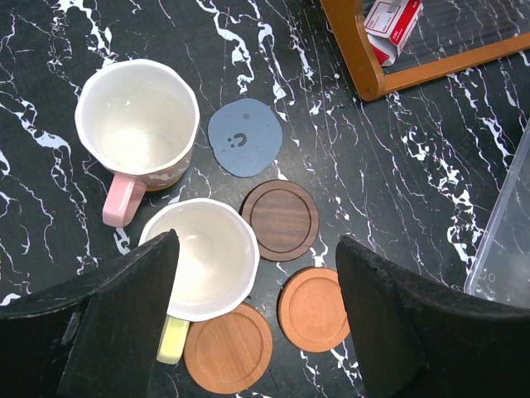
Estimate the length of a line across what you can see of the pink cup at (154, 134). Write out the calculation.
Real size ~ 7.5 cm
Edges: (91, 153), (199, 122)
Size in the image = sqrt((199 - 91)**2 + (153 - 122)**2) = 112 px
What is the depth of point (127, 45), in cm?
34.3
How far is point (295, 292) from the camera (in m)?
0.35
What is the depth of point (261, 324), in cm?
33.6
